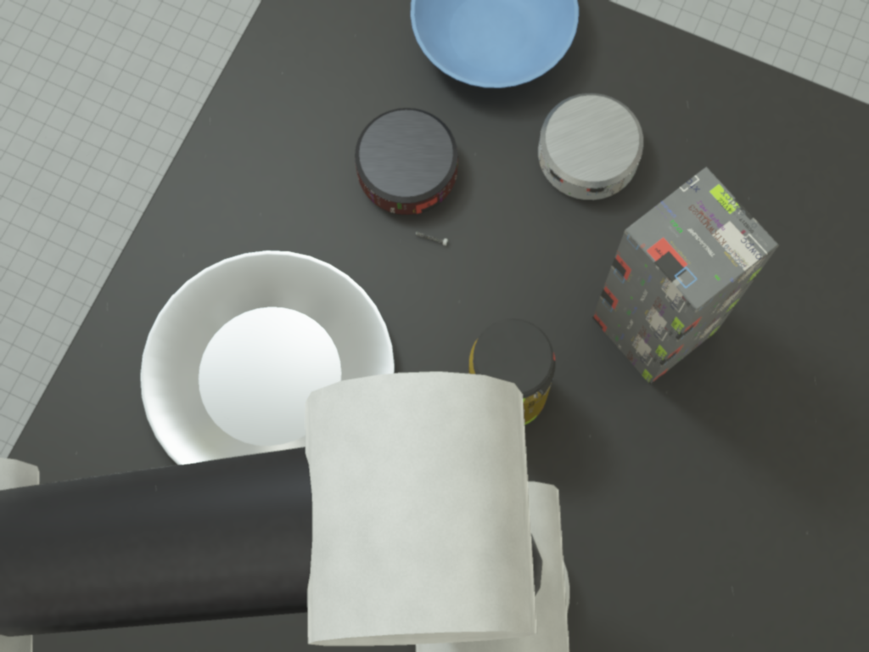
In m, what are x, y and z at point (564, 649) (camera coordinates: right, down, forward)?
(0.082, 0.203, 0.823)

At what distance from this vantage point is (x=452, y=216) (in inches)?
43.25

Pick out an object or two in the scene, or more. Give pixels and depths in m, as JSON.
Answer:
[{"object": "box", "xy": [681, 274], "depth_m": 0.863}]

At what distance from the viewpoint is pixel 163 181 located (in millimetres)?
1110

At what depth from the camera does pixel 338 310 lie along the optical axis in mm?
1065

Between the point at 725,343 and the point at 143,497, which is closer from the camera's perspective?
the point at 143,497

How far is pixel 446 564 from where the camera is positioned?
0.525 m

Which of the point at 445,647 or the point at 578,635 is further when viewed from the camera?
the point at 578,635

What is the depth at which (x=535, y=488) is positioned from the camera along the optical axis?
2.737ft

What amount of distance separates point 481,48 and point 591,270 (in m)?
0.220

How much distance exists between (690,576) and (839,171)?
1.202 ft

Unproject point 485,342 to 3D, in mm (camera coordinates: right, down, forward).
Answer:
(37, 12, 954)

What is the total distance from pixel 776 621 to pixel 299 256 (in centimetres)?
47.3

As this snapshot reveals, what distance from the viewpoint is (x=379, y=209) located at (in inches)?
43.35

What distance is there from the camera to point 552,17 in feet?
3.713

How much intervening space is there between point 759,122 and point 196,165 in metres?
0.481

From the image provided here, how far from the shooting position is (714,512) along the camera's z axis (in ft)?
3.372
